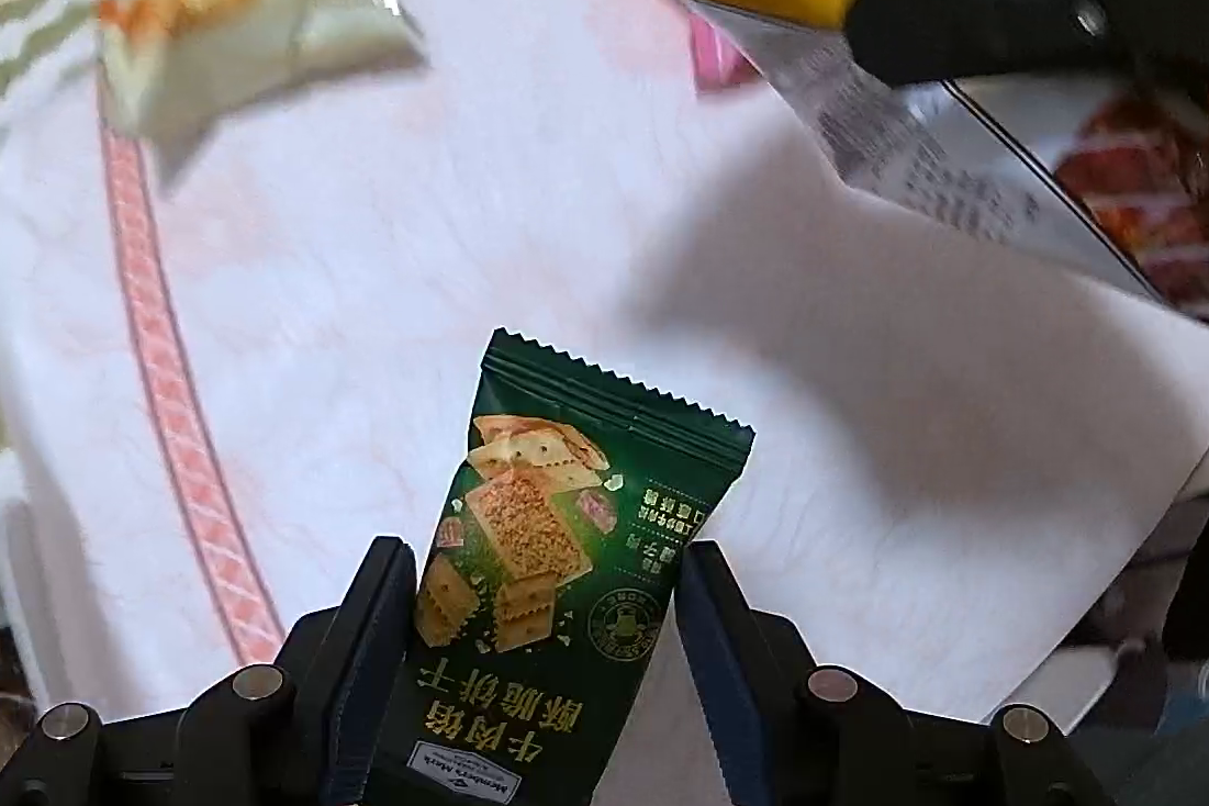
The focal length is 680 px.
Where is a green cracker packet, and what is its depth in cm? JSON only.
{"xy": [558, 592], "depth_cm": 11.3}
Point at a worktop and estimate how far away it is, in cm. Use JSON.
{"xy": [876, 395], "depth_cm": 19.7}
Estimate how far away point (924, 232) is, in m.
0.219
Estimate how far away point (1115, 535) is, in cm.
18.0
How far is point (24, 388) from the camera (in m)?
0.189
